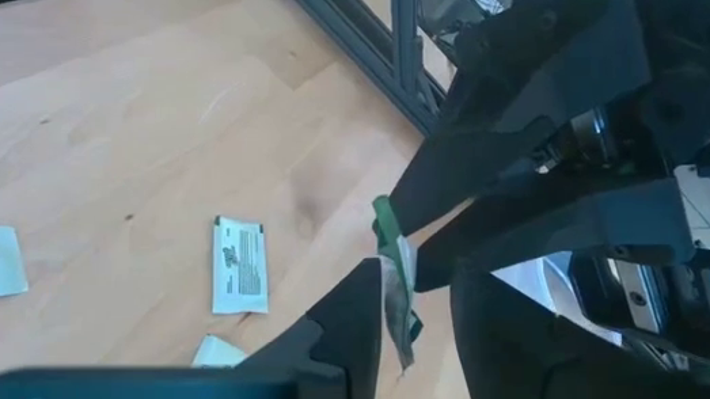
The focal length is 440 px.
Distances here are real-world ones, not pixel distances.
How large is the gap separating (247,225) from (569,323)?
0.815 ft

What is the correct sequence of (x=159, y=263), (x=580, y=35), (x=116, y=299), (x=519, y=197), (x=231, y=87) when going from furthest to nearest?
(x=231, y=87)
(x=159, y=263)
(x=116, y=299)
(x=519, y=197)
(x=580, y=35)

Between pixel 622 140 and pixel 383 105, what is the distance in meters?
0.346

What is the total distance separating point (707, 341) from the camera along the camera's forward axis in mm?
140

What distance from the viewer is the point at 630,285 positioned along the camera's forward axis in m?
0.156

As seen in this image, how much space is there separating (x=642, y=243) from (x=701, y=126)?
0.037 meters

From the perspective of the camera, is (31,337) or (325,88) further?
(325,88)

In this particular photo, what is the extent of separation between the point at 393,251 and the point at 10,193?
21.4 centimetres

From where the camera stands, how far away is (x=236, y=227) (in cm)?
29.0

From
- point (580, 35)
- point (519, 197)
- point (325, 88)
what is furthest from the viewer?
point (325, 88)

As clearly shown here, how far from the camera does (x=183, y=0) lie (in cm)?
36.7

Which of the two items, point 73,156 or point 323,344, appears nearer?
point 323,344

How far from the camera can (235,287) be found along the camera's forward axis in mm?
269

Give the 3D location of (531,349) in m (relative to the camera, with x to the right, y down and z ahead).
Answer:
(0.026, 0.022, 0.064)

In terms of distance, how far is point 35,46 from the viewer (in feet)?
0.894

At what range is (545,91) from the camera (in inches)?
4.43

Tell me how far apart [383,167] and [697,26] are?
30.4 centimetres

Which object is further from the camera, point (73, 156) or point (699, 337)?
point (73, 156)

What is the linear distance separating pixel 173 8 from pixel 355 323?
14.19 inches

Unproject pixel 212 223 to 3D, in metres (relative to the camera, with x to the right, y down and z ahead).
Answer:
(-0.090, 0.015, 0.283)

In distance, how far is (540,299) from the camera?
31.8 cm

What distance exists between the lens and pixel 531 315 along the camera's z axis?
2.91 inches

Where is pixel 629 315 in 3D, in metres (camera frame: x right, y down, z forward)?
(0.107, 0.045, 0.166)
